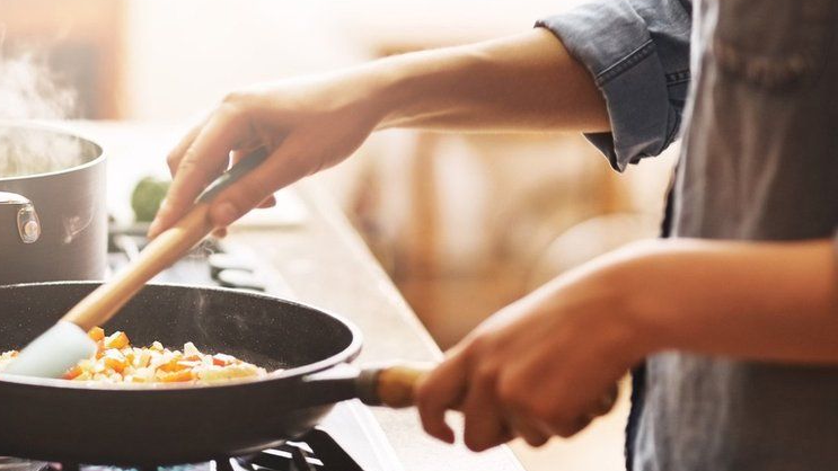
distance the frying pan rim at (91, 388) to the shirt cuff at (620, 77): 0.420m.
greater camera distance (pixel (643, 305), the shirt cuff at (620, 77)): The shirt cuff at (620, 77).
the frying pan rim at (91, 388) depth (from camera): 1.082m.
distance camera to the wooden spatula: 1.204m.
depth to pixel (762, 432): 1.066m.
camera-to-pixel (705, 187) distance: 1.083m.
